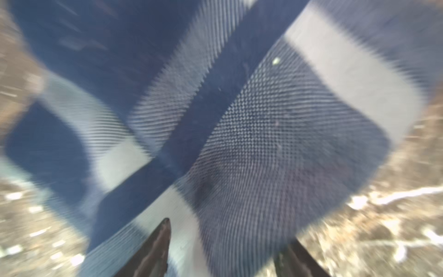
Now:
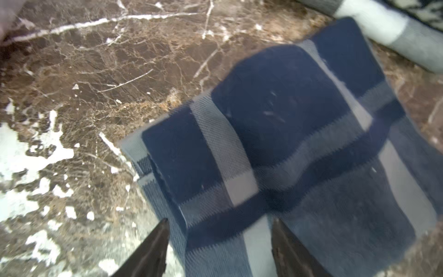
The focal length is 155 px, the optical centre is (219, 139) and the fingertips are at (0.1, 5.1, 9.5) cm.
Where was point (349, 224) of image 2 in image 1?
[276, 160]
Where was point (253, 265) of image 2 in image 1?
[176, 255]
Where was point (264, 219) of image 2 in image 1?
[171, 193]
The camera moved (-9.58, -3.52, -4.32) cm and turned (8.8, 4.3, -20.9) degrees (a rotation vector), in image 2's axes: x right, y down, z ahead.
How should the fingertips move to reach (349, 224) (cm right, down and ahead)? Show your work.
Match in image 1: (276, 160)
Lens distortion: small
Without the rotation = (276, 160) rotated by (-8.8, -4.3, 20.9) degrees = (250, 201)
Disparity in x = 250 - 349 = -99 px
Pixels from centre = 250 - 219 = 31 px
Depth = (focal length × move right - pixels from centre × move ahead) / disparity = (155 × (-9.58) - 31 × (-4.32)) / (-99) = (-1484.9 - (-133.92)) / (-99) = -1350.98 / (-99) = 13.6 cm
Right of the camera ≈ 11.5 cm
Down from the camera ≈ 7.0 cm
From the fingertips = (right, down, depth) - fingertips = (11.5, 7.0, 13.6) - (0.1, 5.1, 9.5) = (11.4, 1.9, 4.1) cm
Between the fingers? no
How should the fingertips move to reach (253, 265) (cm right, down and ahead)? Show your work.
Match in image 1: (176, 255)
Lens distortion: small
Without the rotation = (176, 255) rotated by (-8.8, -4.3, 20.9) degrees = (106, 271)
Disparity in x = 106 - 253 = -147 px
Pixels from centre = 106 - 219 = -113 px
Depth = (focal length × move right - pixels from centre × move ahead) / disparity = (155 × (-9.58) - (-113) × (-4.32)) / (-147) = (-1484.9 - 488.16) / (-147) = -1973.06 / (-147) = 13.4 cm
Right of the camera ≈ 2.9 cm
Down from the camera ≈ 10.2 cm
From the fingertips = (right, down, depth) - fingertips = (2.9, 10.2, 13.4) - (0.1, 5.1, 9.5) = (2.8, 5.1, 3.9) cm
Between the fingers? no
